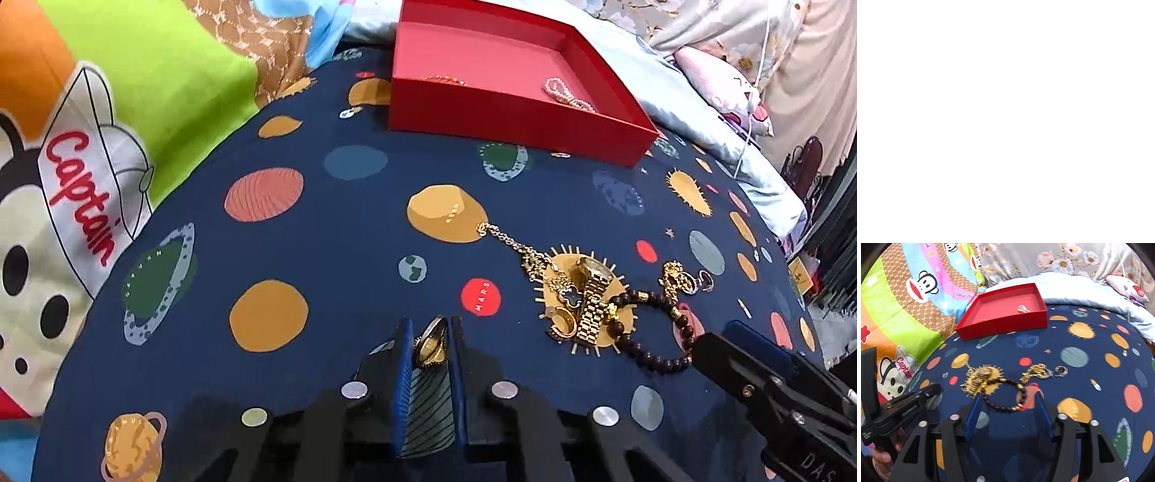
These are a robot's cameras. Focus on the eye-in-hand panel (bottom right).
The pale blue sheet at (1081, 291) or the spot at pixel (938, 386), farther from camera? The pale blue sheet at (1081, 291), it's more distant.
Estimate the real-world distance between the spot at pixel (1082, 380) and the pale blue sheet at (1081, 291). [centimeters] roughly 54.8 cm
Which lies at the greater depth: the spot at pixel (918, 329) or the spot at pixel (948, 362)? The spot at pixel (918, 329) is more distant.
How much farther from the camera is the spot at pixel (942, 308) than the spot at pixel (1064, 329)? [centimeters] My estimate is 20.0 cm.
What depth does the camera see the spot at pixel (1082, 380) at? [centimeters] The camera is 13.9 cm from the spot at pixel (1082, 380).
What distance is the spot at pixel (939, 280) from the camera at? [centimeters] It's roughly 41.2 cm from the lens.
